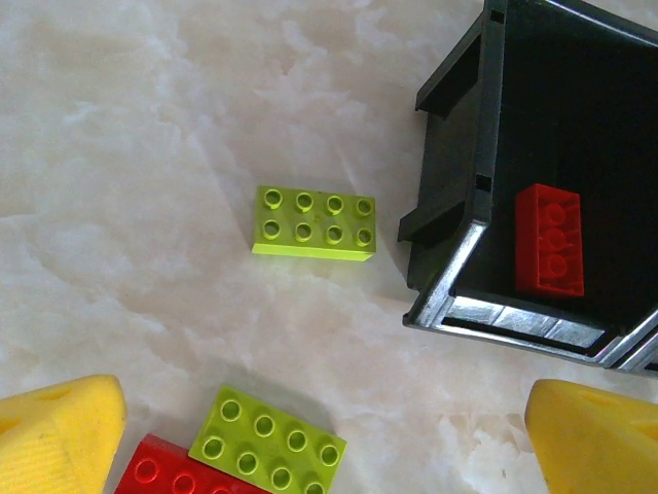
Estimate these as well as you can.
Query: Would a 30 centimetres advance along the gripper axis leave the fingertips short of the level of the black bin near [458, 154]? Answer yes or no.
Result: No
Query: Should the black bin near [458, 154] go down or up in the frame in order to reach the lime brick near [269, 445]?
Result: Down
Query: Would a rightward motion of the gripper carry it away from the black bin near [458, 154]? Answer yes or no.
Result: No
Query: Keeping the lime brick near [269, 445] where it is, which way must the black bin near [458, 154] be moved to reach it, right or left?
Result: Left
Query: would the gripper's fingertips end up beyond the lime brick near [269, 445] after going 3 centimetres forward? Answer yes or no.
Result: No
